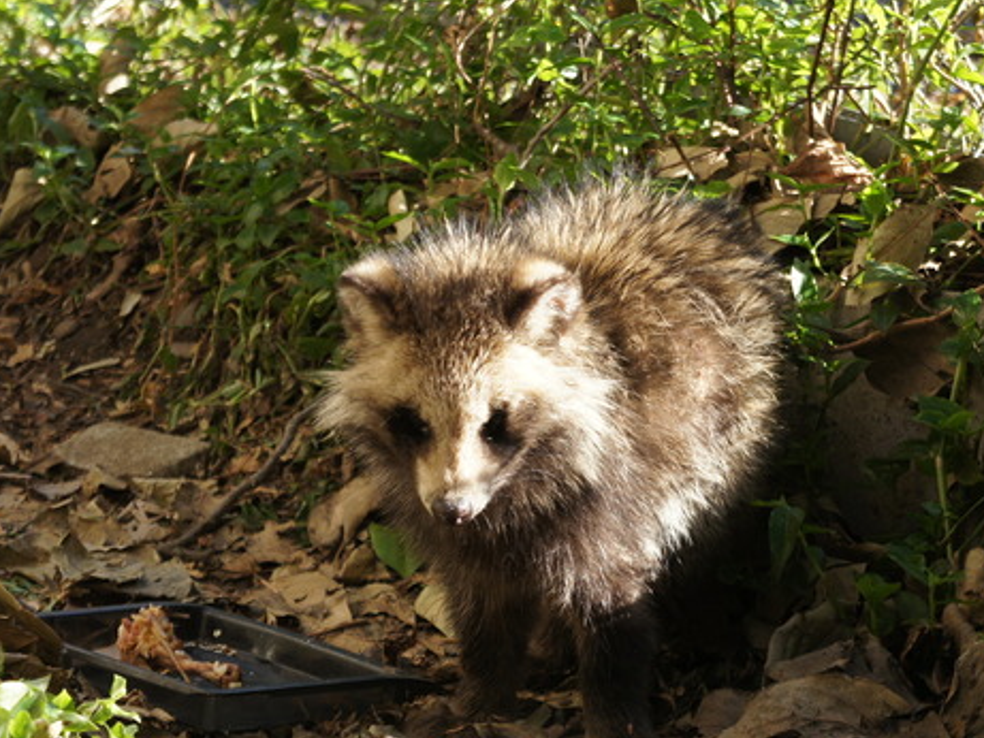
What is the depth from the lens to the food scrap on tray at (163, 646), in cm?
439.1
